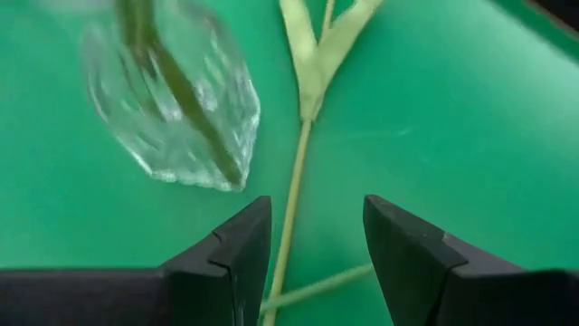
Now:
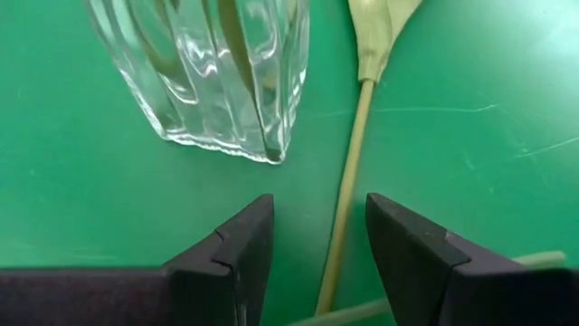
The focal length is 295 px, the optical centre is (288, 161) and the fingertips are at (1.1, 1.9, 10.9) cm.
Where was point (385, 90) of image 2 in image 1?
[322, 125]
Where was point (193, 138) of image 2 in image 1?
[174, 176]
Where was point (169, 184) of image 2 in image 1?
[156, 213]
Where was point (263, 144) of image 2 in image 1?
[225, 179]
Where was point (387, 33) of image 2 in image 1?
[320, 81]
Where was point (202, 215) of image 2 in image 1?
[182, 235]
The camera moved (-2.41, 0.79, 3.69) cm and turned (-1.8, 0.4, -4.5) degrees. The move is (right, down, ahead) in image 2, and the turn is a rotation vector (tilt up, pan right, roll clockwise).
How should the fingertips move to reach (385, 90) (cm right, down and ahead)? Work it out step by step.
Match in image 1: (322, 125)
Lens distortion: small
Corrected for the turn = (322, 125) rotated by (1.8, -0.4, 4.5) degrees = (323, 118)
Disparity in x = 323 - 385 = -62 px
Pixels from centre = 323 - 288 = 35 px
Depth = (focal length * move right - pixels from centre * move ahead) / disparity = (295 * (-2.41) - 35 * 3.69) / (-62) = (-710.95 - 129.15) / (-62) = -840.1 / (-62) = 13.6 cm
Right of the camera = (x - centre x) * depth / focal length = (385 - 288) * 13.6 / 295 = 4.5 cm
Down from the camera = (y - centre y) * depth / focal length = (90 - 161) * 13.6 / 295 = -3.3 cm
From the fingertips = (right, down, depth) - fingertips = (4.5, -3.3, 13.6) - (1.1, 1.9, 10.9) = (3.4, -5.2, 2.7) cm
Between the fingers? no
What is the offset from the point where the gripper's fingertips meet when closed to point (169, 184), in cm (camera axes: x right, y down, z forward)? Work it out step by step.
Match in image 1: (156, 213)
Lens distortion: small
Corrected for the turn = (156, 213) rotated by (1.8, -0.4, 4.5) degrees = (151, 193)
Disparity in x = 151 - 169 = -18 px
Pixels from centre = 151 - 288 = -137 px
Depth = (focal length * move right - pixels from centre * move ahead) / disparity = (295 * (-2.41) - (-137) * 3.69) / (-18) = (-710.95 - (-505.53)) / (-18) = -205.42 / (-18) = 11.4 cm
Right of the camera = (x - centre x) * depth / focal length = (169 - 288) * 11.4 / 295 = -4.6 cm
Down from the camera = (y - centre y) * depth / focal length = (184 - 161) * 11.4 / 295 = 0.9 cm
From the fingertips = (right, down, depth) - fingertips = (-4.6, 0.9, 11.4) - (1.1, 1.9, 10.9) = (-5.7, -1.0, 0.5) cm
Between the fingers? no
